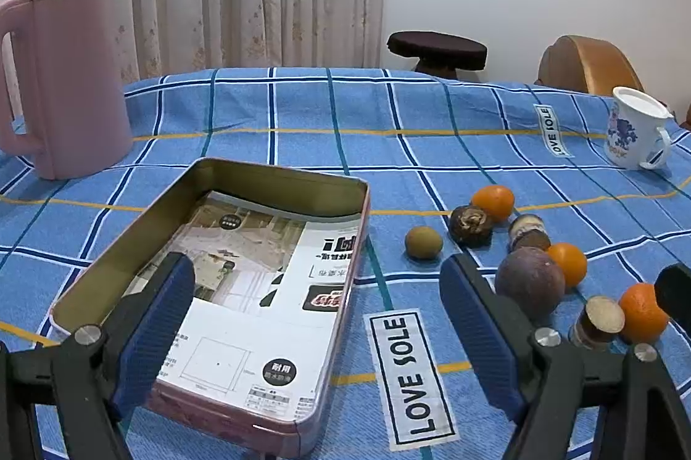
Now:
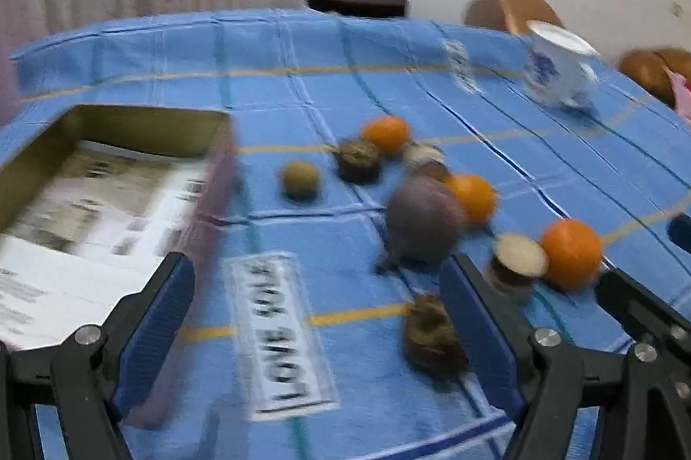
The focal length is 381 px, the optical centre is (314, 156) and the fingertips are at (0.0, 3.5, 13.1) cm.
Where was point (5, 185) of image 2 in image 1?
[142, 231]
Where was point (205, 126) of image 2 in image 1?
[339, 189]
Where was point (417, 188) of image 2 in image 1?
[528, 258]
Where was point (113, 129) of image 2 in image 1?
[245, 184]
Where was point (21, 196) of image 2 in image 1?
[155, 242]
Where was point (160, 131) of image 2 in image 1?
[293, 190]
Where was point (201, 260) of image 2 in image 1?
[346, 316]
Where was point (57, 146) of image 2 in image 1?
[188, 195]
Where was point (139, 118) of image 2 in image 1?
[273, 176]
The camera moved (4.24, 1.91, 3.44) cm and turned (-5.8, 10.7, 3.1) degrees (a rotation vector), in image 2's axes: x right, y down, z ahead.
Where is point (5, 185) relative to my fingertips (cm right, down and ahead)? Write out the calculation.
Match in image 1: (142, 231)
Lens distortion: too large to triangulate
Depth ≈ 18.9 cm
Right of the camera ≈ -20.4 cm
Down from the camera ≈ 1.9 cm
From the fingertips = (right, down, depth) − fingertips = (-20.4, 1.9, 18.9) − (0.0, 3.5, 13.1) = (-20.4, -1.6, 5.8) cm
Would the fingertips close on that exact spot? no
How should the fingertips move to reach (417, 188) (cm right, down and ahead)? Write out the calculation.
Match in image 1: (528, 258)
Lens distortion: too large to triangulate
Depth ≈ 20.0 cm
Right of the camera = (x − centre x) × depth ÷ focal length = (417 − 314) × 20.0 ÷ 381 = 5.4 cm
Down from the camera = (y − centre y) × depth ÷ focal length = (188 − 156) × 20.0 ÷ 381 = 1.7 cm
From the fingertips = (right, down, depth) − fingertips = (5.4, 1.7, 20.0) − (0.0, 3.5, 13.1) = (5.4, -1.8, 6.9) cm
Would the fingertips close on that exact spot? no
